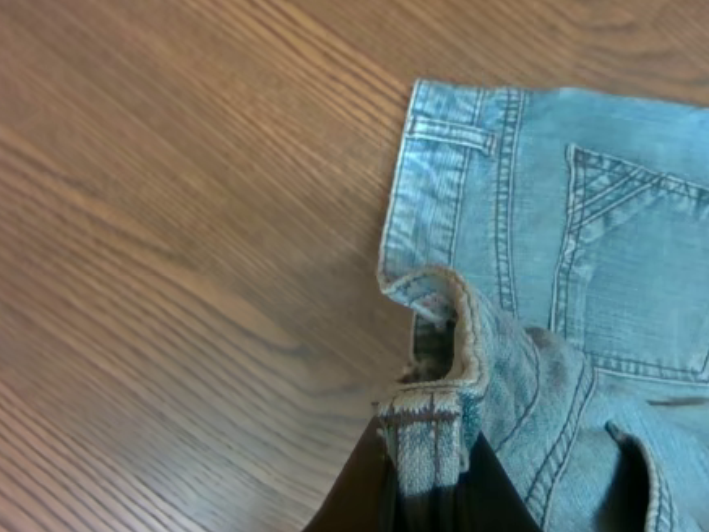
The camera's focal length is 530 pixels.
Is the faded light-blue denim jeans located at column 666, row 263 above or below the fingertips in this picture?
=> above
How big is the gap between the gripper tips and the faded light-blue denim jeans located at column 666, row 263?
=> 275 millimetres
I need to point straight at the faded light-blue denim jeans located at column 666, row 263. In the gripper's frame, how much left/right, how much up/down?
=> 146 millimetres to the right, then 75 millimetres down
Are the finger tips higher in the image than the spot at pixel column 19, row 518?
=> yes
